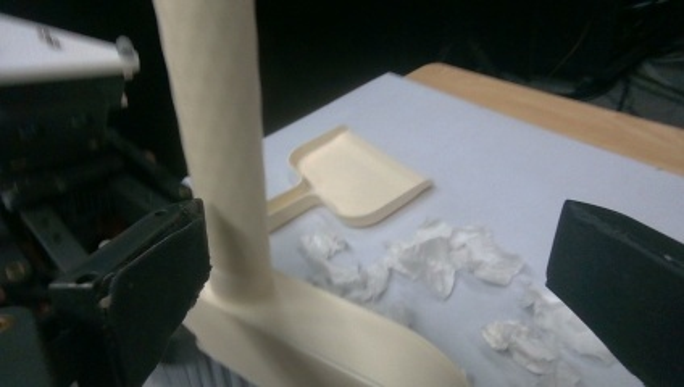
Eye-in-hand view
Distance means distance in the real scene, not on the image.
Euclidean the point at column 618, row 262–the point at column 463, row 350 - 19.7 centimeters
the point at column 373, row 300 observed depth - 28.5 centimeters
proximity winner the point at column 20, row 215 vs the point at column 463, row 350 - The point at column 20, row 215
camera proximity the point at column 408, row 271 vs the point at column 618, row 262 - The point at column 618, row 262
